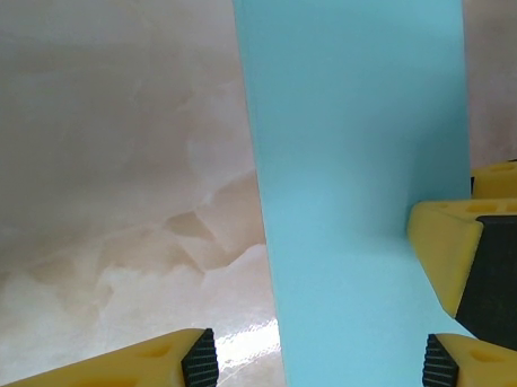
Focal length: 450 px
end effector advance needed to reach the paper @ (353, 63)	10 cm
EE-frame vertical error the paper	4 cm up
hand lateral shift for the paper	1 cm to the right
